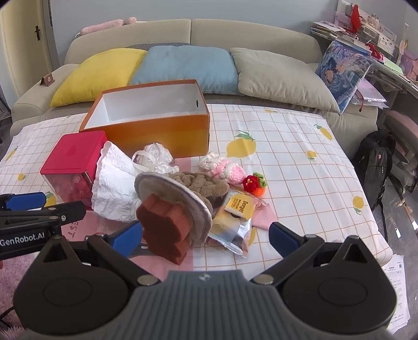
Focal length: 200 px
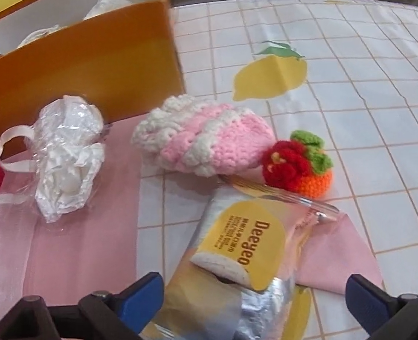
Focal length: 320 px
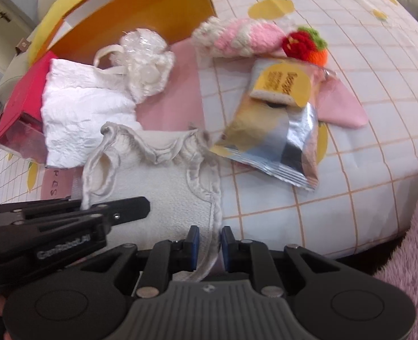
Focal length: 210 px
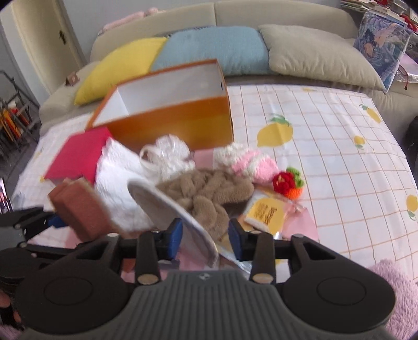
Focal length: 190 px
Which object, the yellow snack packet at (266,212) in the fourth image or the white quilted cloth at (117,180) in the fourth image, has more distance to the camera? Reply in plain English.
The white quilted cloth is the more distant one.
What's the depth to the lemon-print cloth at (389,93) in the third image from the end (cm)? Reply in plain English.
It's 28.7 cm away.
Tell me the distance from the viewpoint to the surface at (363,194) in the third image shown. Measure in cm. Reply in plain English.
Looks like 14.5 cm.
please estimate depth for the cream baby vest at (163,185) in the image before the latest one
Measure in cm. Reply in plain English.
That's 16.6 cm.
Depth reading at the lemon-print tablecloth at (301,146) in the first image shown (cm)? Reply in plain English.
Estimated at 52.0 cm.
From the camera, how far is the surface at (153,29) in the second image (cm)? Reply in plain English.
About 24.6 cm.
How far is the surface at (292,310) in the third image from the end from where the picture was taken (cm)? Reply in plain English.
It's roughly 17.9 cm from the lens.
